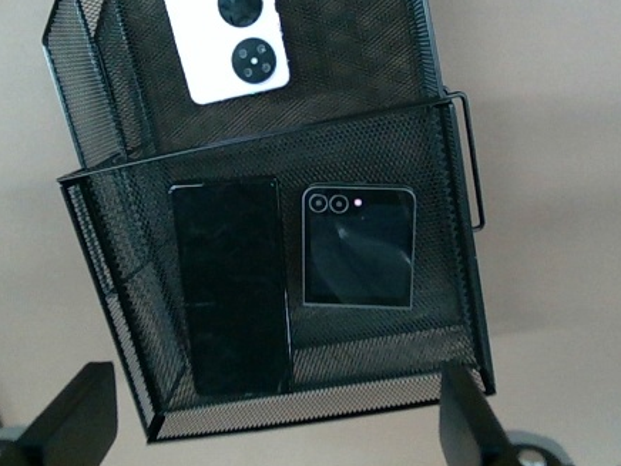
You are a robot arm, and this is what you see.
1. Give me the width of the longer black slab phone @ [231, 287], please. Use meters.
0.072 m
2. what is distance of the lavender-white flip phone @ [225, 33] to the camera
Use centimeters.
45.1 cm
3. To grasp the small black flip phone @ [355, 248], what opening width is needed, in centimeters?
7.0 cm
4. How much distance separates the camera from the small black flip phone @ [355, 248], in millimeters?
354 mm
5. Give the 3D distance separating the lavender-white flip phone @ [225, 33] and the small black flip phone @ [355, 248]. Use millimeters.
215 mm
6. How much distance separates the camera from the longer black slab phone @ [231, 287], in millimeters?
374 mm
